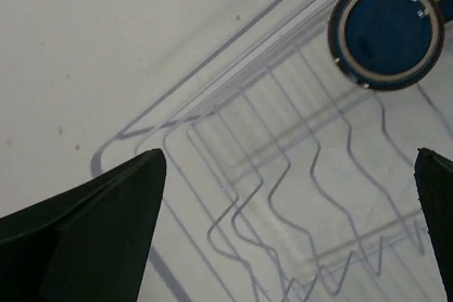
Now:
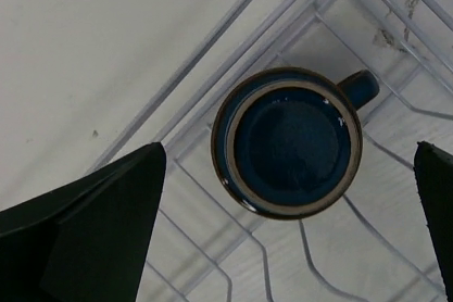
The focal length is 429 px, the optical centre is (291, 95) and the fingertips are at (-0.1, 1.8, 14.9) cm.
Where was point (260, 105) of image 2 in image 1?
out of view
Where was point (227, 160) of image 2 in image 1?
[339, 36]
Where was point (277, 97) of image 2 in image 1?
out of view
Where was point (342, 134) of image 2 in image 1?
[426, 28]
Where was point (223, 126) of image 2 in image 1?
[338, 8]
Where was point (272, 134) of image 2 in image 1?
[373, 21]
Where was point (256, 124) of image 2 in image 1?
[363, 13]
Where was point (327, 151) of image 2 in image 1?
[412, 39]
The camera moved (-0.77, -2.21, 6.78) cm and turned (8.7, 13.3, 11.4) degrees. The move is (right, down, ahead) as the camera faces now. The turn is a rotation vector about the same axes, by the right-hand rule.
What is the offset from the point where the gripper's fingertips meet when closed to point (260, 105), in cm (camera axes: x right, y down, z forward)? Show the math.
Same point in image 1: out of view, so can't triangulate
Estimated depth: about 16.4 cm
Right of the camera = (x - centre x) * depth / focal length = (260 - 291) * 16.4 / 429 = -1.2 cm
Down from the camera = (y - centre y) * depth / focal length = (105 - 95) * 16.4 / 429 = 0.4 cm
From the fingertips = (right, down, depth) - fingertips = (-1.2, 0.4, 16.4) - (-0.1, 1.8, 14.9) = (-1.1, -1.4, 1.5) cm
If I closed now, would that point be between the fingertips? no
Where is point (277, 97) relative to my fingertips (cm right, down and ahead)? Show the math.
Same point in image 1: out of view, so can't triangulate
Estimated depth: about 16.4 cm
Right of the camera = (x - centre x) * depth / focal length = (277 - 291) * 16.4 / 429 = -0.5 cm
Down from the camera = (y - centre y) * depth / focal length = (97 - 95) * 16.4 / 429 = 0.1 cm
From the fingertips = (right, down, depth) - fingertips = (-0.5, 0.1, 16.4) - (-0.1, 1.8, 14.9) = (-0.4, -1.7, 1.5) cm
If I closed now, would that point be between the fingertips? no
